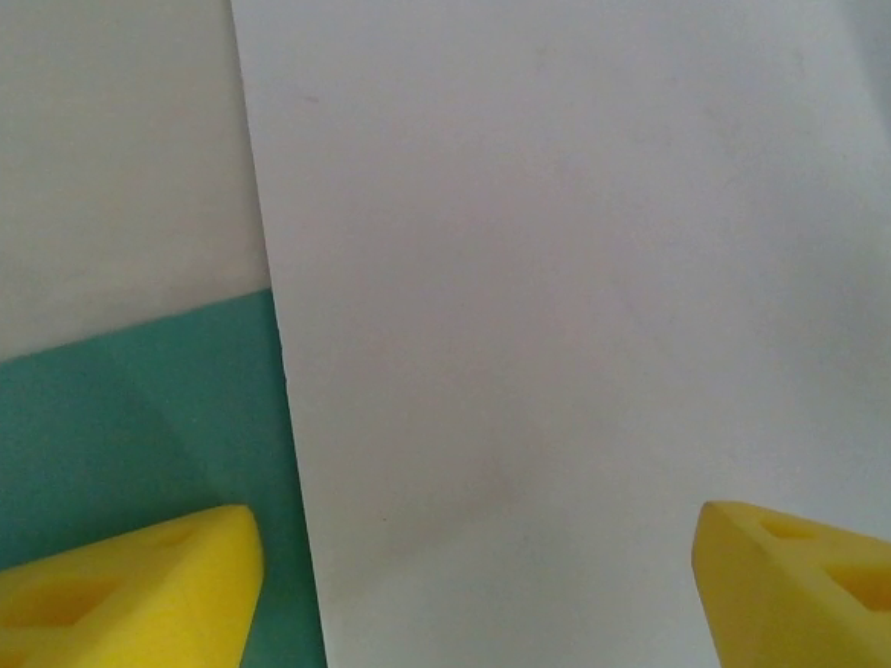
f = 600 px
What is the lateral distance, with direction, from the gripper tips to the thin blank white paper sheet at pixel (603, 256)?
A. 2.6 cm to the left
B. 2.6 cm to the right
B
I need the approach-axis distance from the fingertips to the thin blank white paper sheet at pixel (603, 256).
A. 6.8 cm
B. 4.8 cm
B
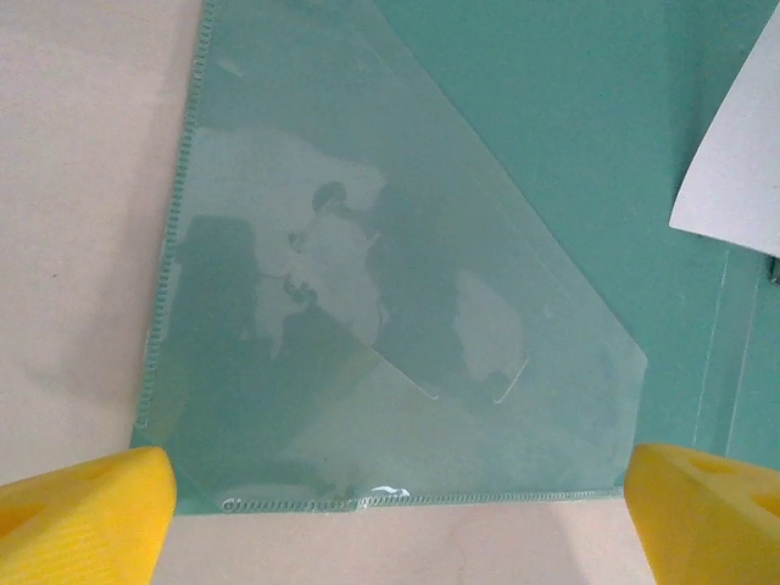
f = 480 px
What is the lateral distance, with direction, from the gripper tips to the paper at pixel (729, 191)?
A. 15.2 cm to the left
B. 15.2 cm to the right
B
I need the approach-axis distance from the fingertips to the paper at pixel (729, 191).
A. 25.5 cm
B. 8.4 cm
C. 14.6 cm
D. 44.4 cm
C
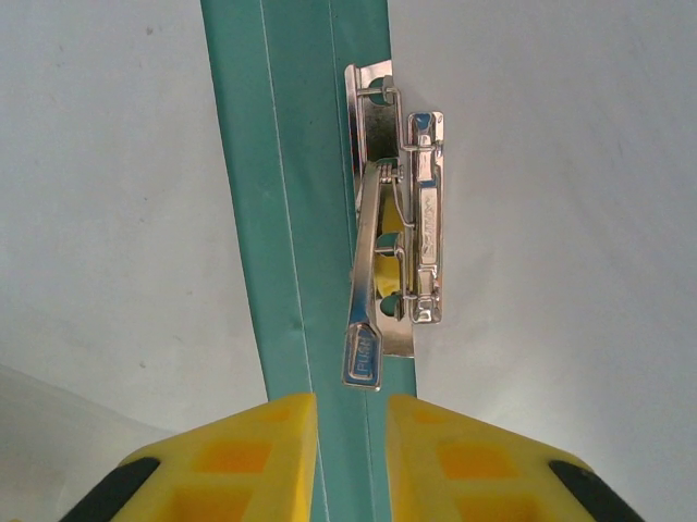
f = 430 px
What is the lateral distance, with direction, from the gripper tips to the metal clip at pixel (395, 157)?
1.4 cm to the right
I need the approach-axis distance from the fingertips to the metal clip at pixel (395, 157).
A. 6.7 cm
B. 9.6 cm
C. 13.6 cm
A
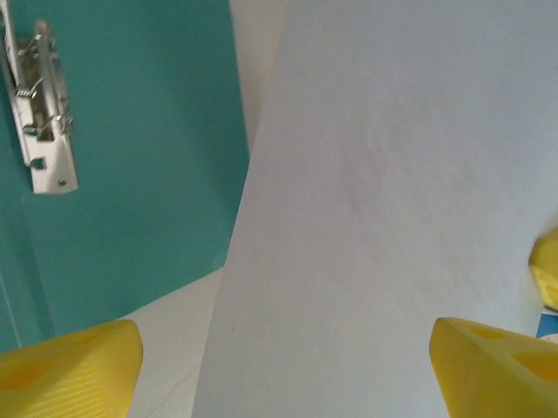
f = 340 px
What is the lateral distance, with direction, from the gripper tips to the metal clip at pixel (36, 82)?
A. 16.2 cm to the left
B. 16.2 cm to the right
A
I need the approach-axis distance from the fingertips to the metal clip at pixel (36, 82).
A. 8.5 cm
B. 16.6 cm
B
